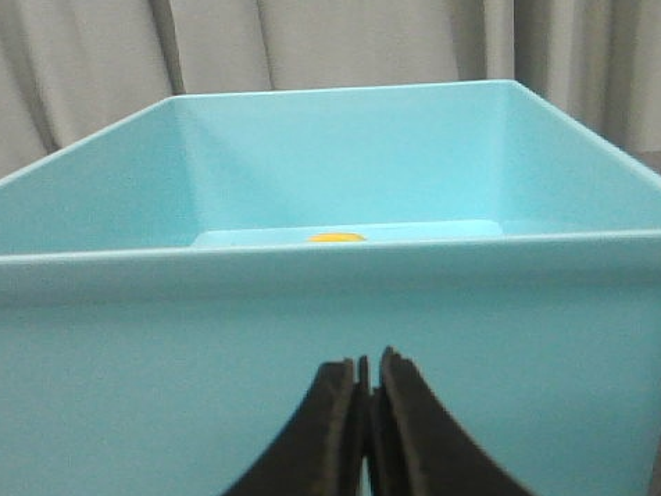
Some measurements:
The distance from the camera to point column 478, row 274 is 7.0 inches.
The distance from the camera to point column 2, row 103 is 26.9 inches.
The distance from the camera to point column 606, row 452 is 7.9 inches.
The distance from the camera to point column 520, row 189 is 16.2 inches.
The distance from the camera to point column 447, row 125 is 18.5 inches.
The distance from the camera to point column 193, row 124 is 19.0 inches.
